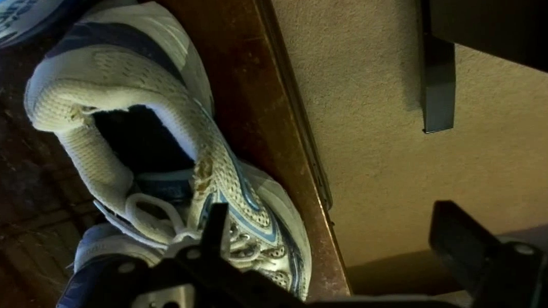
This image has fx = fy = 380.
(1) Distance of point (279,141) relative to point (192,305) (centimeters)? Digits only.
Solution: 19.5
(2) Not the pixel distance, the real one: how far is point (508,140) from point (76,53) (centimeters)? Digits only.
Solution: 125.8
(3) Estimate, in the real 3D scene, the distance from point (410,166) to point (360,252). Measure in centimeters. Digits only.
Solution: 35.1
